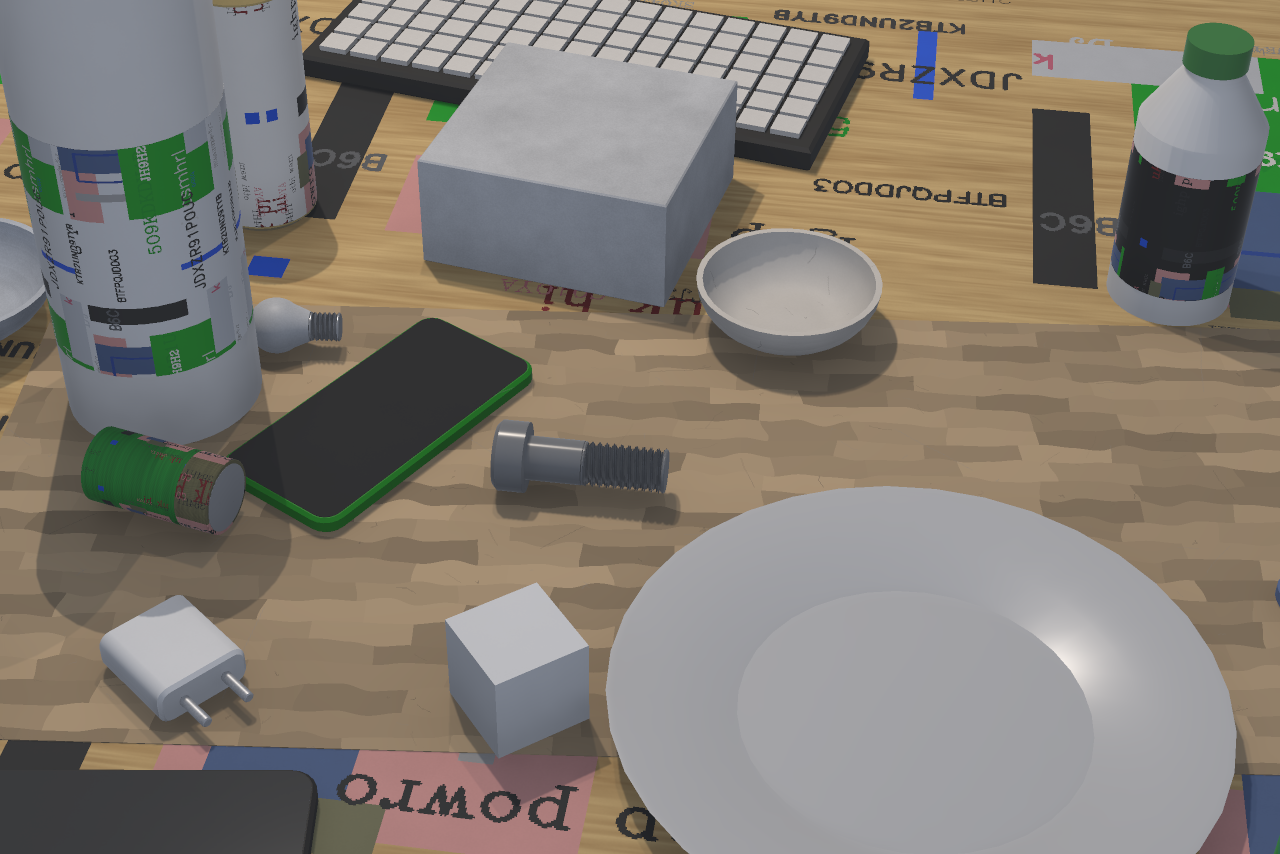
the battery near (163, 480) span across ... 3 centimetres
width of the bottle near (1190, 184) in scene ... 6 centimetres
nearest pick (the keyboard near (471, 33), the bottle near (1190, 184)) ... The bottle
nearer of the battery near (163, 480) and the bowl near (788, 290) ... The battery
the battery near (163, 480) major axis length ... 7 centimetres
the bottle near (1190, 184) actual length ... 15 centimetres
